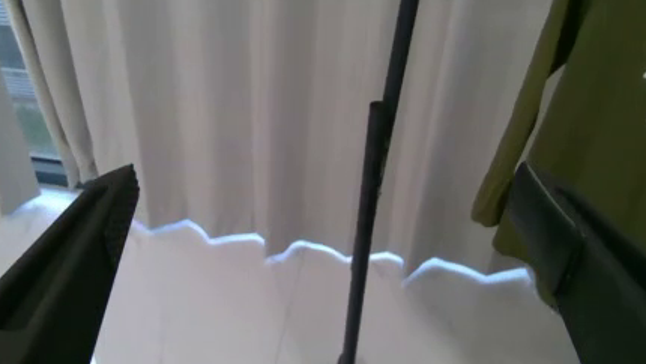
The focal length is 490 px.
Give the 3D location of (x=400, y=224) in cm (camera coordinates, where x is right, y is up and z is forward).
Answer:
(22.7, -12.9, 147.0)

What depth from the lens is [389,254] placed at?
1535 mm

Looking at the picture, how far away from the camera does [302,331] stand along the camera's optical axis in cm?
127.1

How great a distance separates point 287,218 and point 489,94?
2.170ft

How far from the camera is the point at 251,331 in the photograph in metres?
1.250

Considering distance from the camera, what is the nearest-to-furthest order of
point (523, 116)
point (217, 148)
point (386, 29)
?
point (523, 116) → point (386, 29) → point (217, 148)

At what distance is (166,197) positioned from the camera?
4.978ft

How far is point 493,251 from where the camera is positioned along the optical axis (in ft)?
4.744

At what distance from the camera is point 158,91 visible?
133.9 centimetres

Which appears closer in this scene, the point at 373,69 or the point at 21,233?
the point at 373,69

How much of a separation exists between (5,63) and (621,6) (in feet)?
5.150

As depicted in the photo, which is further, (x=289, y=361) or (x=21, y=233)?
(x=21, y=233)

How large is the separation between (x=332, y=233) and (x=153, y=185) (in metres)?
0.577

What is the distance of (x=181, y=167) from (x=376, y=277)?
0.683 m

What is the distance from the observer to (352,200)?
4.706 ft

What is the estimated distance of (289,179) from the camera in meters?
1.430

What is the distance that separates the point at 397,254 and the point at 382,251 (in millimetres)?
47

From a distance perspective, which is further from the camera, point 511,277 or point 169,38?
point 511,277

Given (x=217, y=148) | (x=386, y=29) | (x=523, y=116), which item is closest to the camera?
(x=523, y=116)

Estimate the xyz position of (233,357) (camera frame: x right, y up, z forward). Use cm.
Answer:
(-22.2, -43.4, 117.7)

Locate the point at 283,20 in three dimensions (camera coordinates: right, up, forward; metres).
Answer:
(-0.100, 0.394, 1.194)

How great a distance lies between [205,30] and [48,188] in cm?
92.4

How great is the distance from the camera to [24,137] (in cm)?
151.1
